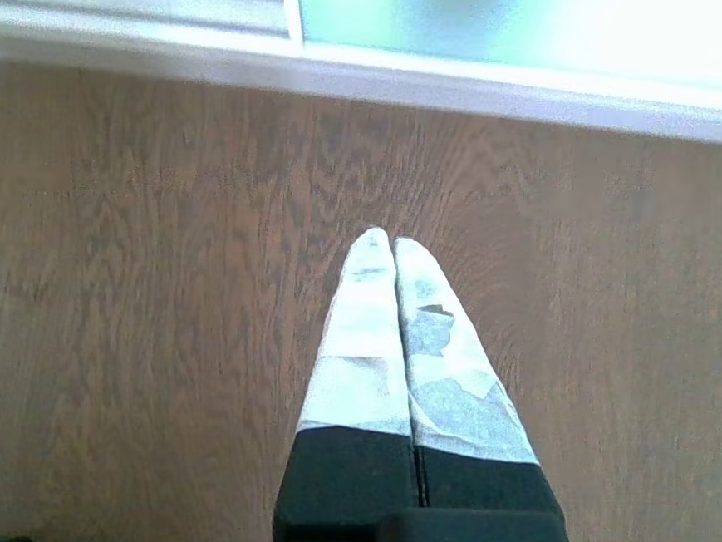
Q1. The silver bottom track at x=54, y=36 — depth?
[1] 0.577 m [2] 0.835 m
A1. [1] 0.577 m

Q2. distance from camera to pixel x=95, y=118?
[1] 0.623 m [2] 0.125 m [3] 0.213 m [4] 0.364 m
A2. [1] 0.623 m

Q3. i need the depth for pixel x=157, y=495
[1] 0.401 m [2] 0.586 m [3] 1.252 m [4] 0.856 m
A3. [2] 0.586 m

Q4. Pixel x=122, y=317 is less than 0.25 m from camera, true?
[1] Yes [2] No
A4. [2] No

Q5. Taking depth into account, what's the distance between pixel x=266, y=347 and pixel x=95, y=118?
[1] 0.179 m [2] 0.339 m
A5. [2] 0.339 m

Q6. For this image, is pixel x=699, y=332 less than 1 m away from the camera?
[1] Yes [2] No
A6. [1] Yes

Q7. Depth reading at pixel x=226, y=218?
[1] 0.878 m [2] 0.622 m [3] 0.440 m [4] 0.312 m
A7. [2] 0.622 m

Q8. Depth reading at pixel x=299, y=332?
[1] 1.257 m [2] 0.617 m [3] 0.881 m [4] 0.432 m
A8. [2] 0.617 m

